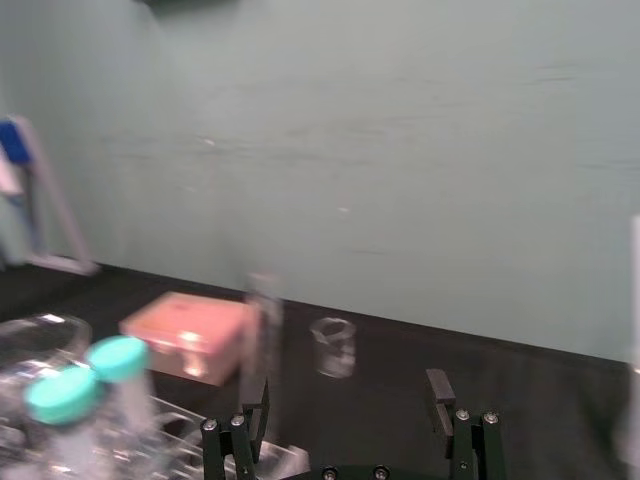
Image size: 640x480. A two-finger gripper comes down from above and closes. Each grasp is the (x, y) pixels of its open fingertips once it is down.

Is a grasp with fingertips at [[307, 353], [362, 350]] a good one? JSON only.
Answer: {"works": true}

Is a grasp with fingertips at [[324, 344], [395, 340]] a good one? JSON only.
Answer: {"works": false, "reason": "finger_hits_object"}

